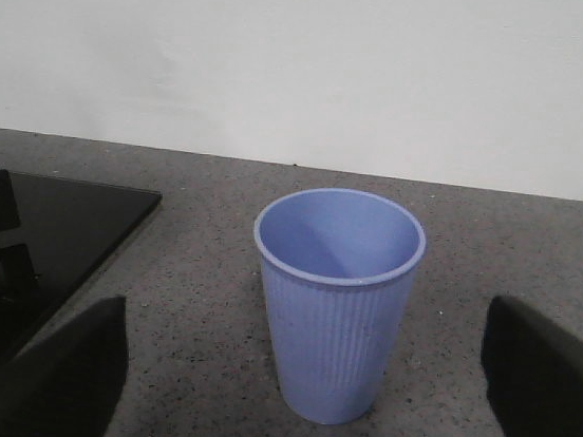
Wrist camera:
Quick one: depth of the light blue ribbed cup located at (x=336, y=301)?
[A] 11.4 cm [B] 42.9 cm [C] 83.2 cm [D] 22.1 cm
D
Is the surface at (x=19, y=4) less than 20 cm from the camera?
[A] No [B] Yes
A
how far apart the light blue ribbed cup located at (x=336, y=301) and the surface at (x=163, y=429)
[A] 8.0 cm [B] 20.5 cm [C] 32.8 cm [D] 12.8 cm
D
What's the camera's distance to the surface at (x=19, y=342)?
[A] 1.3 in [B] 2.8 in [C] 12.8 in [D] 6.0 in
C
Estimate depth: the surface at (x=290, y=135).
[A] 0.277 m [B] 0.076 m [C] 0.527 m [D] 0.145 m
C
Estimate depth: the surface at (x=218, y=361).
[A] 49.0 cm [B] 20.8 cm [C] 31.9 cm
C
